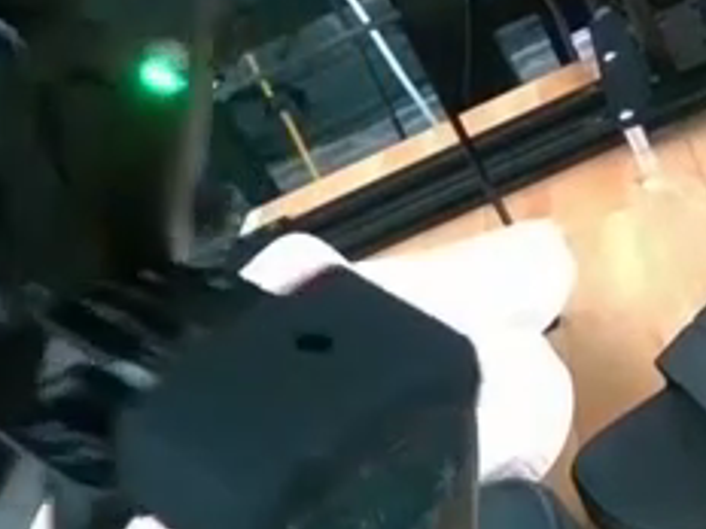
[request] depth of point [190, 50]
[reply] 19.3 cm
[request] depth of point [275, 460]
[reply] 16.3 cm
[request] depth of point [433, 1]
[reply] 93.9 cm
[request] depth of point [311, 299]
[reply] 19.7 cm
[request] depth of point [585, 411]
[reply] 44.0 cm
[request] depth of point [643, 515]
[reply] 33.8 cm
